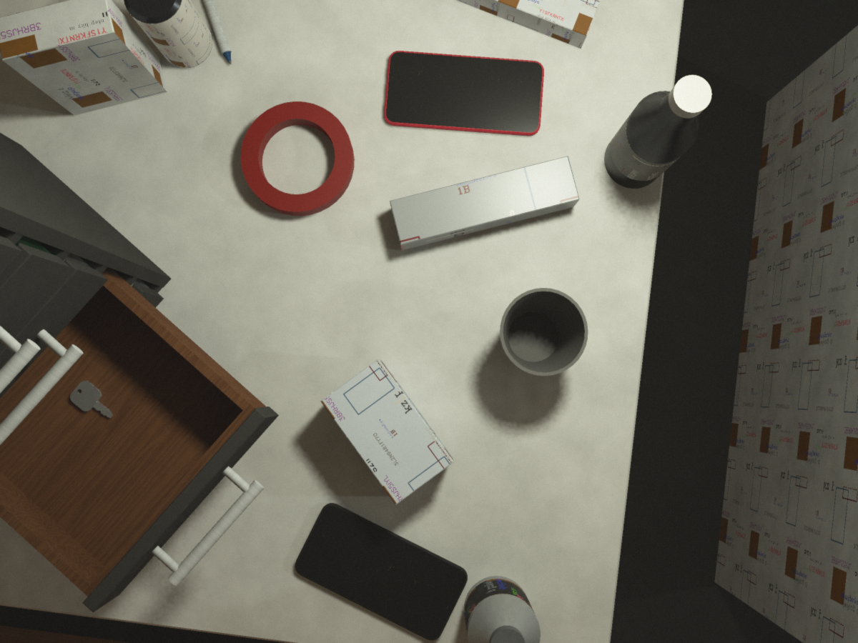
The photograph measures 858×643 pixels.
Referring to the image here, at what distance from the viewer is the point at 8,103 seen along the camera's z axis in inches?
40.69

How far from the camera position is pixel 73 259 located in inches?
31.45

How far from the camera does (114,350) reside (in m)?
0.914

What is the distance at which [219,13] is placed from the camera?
1.040 m

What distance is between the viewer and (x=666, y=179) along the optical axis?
1843mm

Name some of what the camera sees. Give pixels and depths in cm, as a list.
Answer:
- cup (543, 331): 101.4 cm

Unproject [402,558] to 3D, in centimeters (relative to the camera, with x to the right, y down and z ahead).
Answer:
(-2.6, 23.2, 99.6)

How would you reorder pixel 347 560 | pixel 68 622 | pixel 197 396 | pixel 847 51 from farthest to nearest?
pixel 68 622 → pixel 847 51 → pixel 347 560 → pixel 197 396

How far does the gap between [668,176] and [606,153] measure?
871 millimetres

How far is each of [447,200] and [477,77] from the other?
13.9 cm

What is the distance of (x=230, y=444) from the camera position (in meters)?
0.838

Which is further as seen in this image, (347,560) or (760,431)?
(760,431)

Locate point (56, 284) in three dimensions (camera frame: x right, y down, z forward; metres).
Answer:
(-0.278, -0.028, 0.759)

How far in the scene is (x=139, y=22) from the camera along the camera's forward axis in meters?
0.914

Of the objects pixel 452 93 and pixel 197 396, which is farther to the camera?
pixel 452 93

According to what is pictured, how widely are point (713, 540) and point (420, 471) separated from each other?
1037 millimetres

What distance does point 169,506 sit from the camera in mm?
835

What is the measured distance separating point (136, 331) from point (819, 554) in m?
0.949
